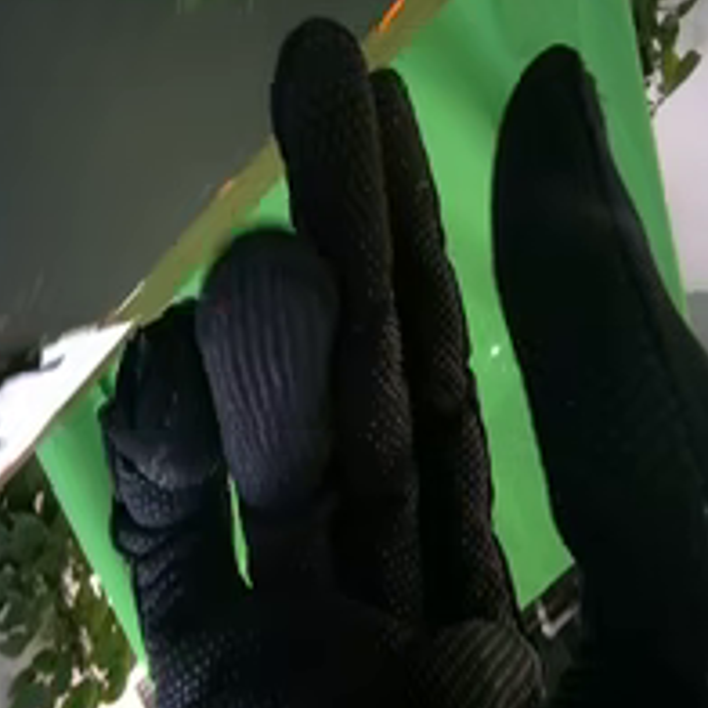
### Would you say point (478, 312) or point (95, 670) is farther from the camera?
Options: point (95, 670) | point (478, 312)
point (95, 670)

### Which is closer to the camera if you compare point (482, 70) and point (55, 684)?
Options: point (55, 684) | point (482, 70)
point (482, 70)

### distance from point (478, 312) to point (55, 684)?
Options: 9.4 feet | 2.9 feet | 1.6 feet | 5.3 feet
9.4 feet

